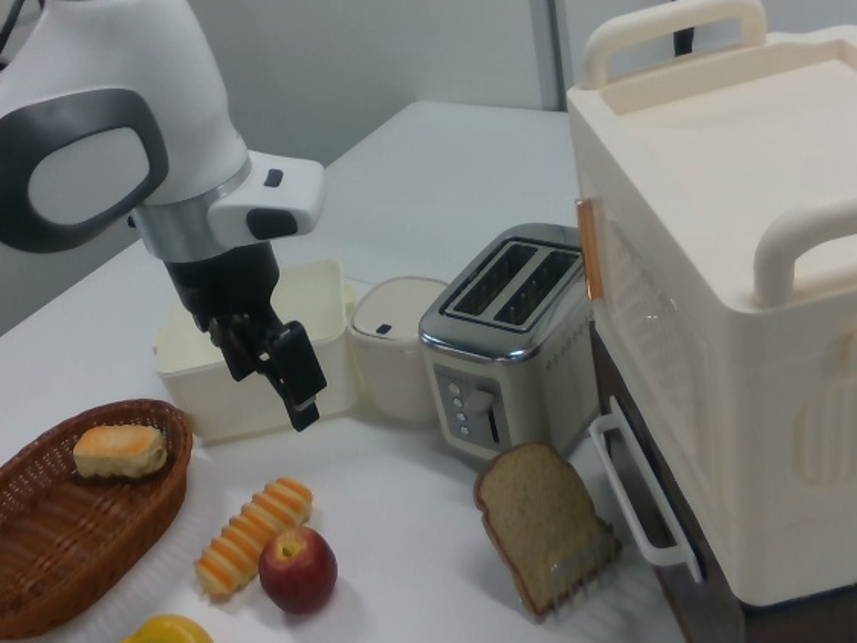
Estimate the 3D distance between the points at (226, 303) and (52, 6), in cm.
22.1
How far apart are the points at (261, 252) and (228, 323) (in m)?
0.08
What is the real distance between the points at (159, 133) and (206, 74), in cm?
4.8
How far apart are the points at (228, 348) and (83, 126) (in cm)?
28.6
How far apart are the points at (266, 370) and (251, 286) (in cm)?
7.0
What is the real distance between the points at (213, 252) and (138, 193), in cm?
7.9
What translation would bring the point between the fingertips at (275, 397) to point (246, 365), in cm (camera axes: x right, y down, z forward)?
-2.7, -2.3, 2.6
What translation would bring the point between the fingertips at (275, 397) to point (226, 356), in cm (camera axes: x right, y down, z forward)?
-4.1, -3.2, 1.0
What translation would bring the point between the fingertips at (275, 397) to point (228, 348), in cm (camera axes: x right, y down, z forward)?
-3.9, -3.9, 0.8
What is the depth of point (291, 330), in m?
0.64
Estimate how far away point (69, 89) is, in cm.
51.4
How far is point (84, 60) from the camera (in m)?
0.52
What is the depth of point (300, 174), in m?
0.62
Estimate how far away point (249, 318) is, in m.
0.66
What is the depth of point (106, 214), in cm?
53.4
